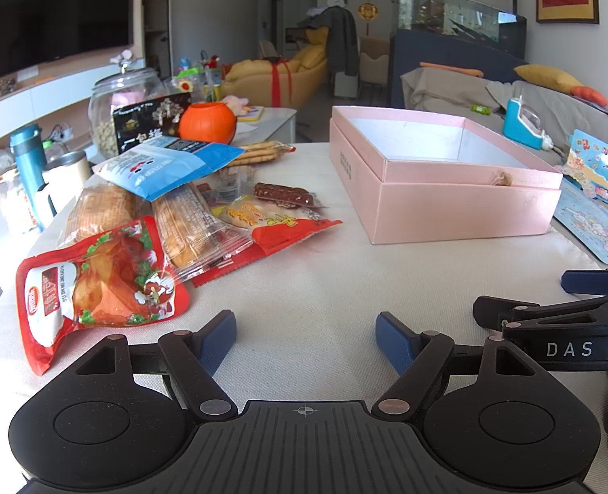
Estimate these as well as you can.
Estimate the camera's range to the black snack pack seen at (149, 121). Give it in mm. Reply in plain English.
Roughly 707 millimeters.
Who is nearer to the camera, the orange pumpkin pot seen at (207, 121) or the chocolate bar seen at (283, 193)? Reply in plain English.
Should be the chocolate bar.
I want to know how far the spot at pixel (438, 127) is from the open pink box seen at (457, 205). Give it in mm. Reply in plain English.
I'd say 243 millimeters.
Now determine: the yellow-red pack seen at (271, 221) or the red chicken pouch seen at (97, 286), which is farther from the camera? Reply in plain English.
The yellow-red pack is the farther one.
Does the open pink box seen at (457, 205) fall at a range of less than 100 millimeters from the camera? Yes or no?
no
I want to know how far the blue bag seen at (169, 165) is from the camera. Give it in mm. Reply in plain English.
Looks like 215 millimeters.
